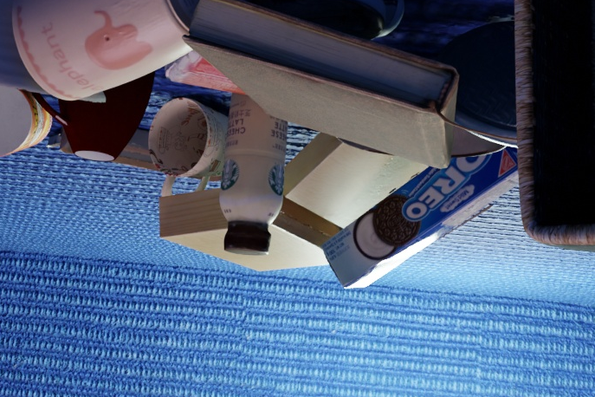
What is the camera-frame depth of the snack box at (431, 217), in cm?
83.0
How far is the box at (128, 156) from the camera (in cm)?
101.4
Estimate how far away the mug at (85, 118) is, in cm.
70.9
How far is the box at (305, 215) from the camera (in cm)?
86.9
